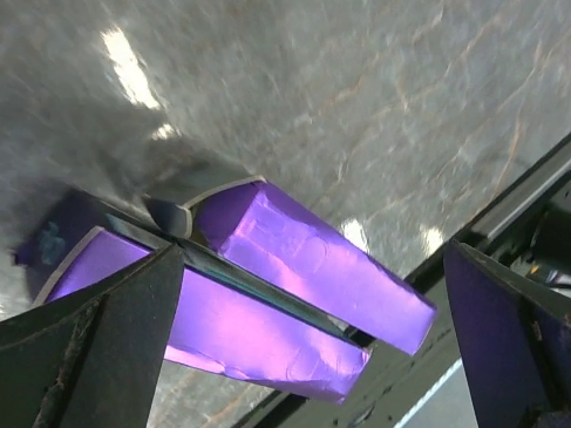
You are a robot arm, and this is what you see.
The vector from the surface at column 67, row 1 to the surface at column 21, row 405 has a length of 16.2 centimeters.
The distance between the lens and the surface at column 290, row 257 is 22.4 centimeters.
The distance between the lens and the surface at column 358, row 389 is 37.5 centimeters.
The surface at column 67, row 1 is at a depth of 18.1 centimeters.
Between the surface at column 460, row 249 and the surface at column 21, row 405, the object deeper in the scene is the surface at column 460, row 249.
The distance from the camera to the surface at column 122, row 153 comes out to 21.2 centimeters.
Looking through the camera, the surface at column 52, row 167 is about 19.9 centimeters away.
